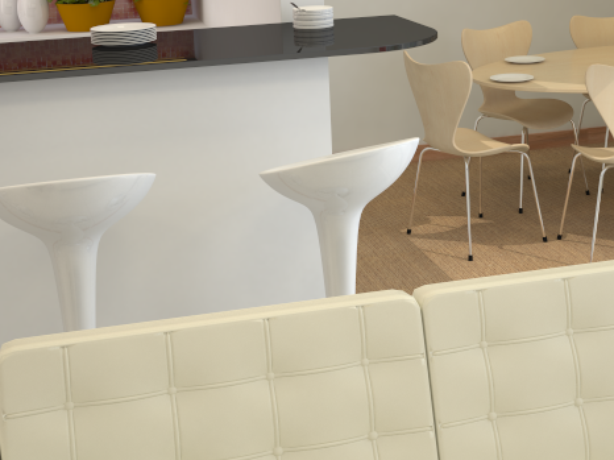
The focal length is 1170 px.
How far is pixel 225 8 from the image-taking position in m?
5.31

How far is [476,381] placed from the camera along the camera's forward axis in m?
2.29

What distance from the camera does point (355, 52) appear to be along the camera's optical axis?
3447 mm

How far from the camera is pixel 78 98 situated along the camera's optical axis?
3.41m

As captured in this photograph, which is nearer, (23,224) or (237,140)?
(23,224)

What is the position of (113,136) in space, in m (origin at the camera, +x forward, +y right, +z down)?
(3.46, -0.57, -0.28)

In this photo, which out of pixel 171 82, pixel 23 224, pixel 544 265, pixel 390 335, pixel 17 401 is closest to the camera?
pixel 17 401

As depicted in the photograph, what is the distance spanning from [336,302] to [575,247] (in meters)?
3.35

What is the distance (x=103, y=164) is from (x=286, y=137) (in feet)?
1.82

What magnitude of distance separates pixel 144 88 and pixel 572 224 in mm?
2914

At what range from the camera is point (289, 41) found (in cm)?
364

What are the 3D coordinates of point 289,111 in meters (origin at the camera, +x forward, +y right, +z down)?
(3.56, -0.05, -0.36)

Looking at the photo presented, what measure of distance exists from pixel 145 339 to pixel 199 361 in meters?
0.11

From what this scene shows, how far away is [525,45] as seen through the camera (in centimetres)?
629

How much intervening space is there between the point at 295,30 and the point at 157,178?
744 mm

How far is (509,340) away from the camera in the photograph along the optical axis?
7.57 feet

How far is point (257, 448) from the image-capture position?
2.21m

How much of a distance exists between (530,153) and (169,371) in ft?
17.2

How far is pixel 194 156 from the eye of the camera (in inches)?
139

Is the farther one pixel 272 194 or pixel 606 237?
pixel 606 237

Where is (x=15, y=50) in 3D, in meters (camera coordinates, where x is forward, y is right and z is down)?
(3.71, -0.93, -0.57)

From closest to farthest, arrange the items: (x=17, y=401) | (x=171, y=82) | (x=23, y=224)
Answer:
1. (x=17, y=401)
2. (x=23, y=224)
3. (x=171, y=82)

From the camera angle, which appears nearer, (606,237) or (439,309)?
(439,309)
